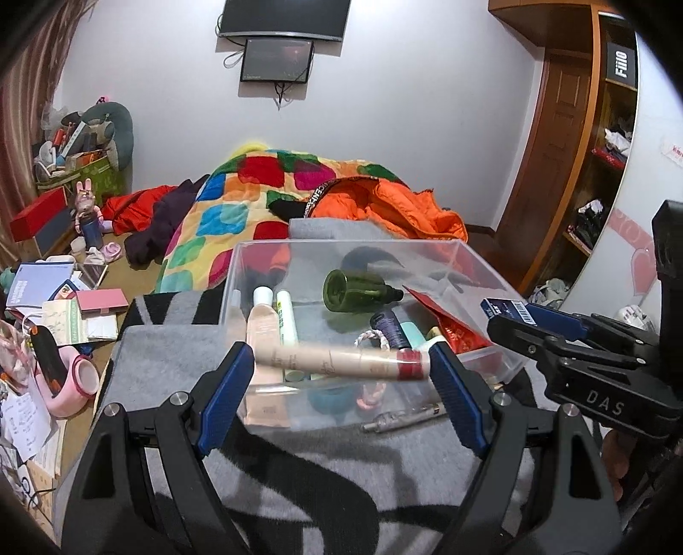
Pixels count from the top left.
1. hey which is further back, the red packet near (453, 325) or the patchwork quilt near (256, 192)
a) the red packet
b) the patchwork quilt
b
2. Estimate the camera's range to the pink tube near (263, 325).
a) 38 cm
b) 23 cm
b
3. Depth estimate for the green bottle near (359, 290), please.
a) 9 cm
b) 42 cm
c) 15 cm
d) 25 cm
d
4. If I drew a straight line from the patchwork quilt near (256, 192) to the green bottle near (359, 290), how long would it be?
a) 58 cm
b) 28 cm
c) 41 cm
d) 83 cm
a
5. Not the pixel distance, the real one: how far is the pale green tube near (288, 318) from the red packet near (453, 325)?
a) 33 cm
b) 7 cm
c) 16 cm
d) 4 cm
c
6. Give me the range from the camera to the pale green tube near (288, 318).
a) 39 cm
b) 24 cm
b
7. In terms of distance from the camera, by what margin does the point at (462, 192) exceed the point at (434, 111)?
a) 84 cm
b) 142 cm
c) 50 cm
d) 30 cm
c
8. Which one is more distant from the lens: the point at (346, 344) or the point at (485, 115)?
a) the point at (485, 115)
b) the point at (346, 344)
a
